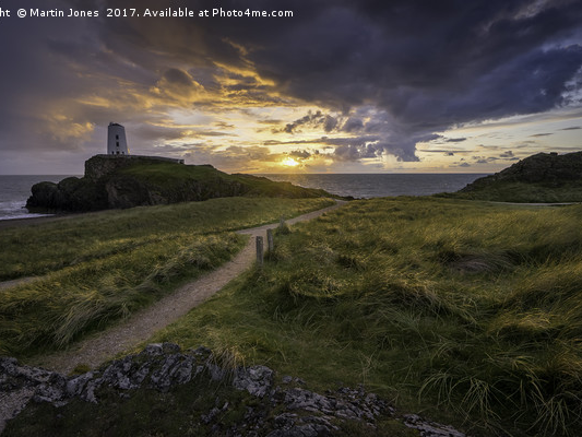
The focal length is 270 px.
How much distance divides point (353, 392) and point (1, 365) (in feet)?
20.7

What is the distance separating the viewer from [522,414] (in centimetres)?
330

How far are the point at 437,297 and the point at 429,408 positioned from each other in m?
2.86

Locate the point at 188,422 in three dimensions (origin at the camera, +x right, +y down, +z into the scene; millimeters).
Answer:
(-1342, 2645, 3474)

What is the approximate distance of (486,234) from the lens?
1078cm

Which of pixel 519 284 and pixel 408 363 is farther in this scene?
pixel 519 284

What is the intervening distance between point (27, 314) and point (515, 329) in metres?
11.5

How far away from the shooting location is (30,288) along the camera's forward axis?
8.61 m

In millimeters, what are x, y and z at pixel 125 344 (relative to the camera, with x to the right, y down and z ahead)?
(-3948, 2992, 6269)

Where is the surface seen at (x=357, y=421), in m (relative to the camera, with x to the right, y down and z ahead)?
(0.73, 2.27, 3.09)

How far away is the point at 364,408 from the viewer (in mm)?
3447

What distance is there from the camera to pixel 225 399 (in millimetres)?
3694

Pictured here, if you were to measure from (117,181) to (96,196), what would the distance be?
7.24 meters

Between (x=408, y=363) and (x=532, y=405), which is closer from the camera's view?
(x=532, y=405)

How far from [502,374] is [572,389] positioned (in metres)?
0.67

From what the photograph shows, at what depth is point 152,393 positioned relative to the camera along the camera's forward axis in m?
3.91

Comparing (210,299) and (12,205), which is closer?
(210,299)

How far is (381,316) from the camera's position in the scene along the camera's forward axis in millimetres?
5765

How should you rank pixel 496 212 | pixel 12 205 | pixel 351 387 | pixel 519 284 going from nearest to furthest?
pixel 351 387 < pixel 519 284 < pixel 496 212 < pixel 12 205

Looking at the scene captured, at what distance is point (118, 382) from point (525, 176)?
74684mm

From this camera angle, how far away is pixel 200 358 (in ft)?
14.5

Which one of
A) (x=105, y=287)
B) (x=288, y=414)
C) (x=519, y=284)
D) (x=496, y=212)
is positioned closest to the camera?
(x=288, y=414)

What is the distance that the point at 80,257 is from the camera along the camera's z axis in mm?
15362
